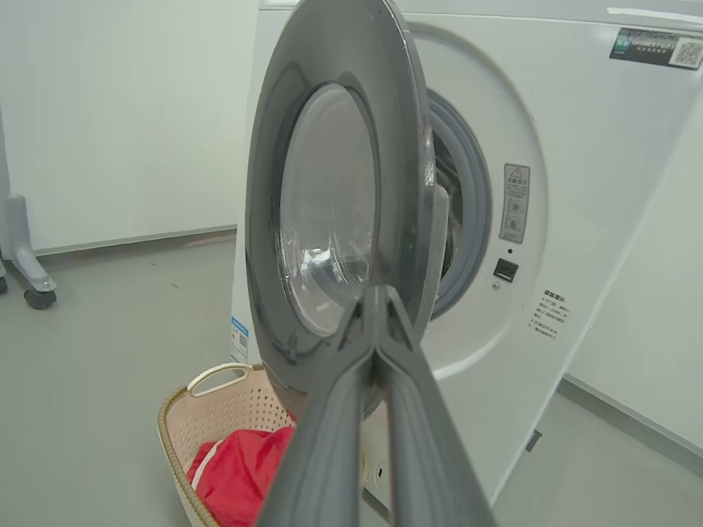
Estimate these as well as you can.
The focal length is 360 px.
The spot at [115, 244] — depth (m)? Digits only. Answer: 1.059
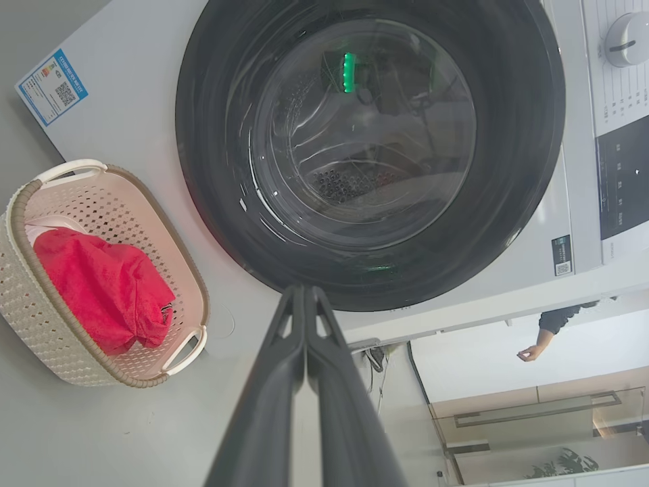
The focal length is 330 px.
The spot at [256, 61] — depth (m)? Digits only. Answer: 0.347
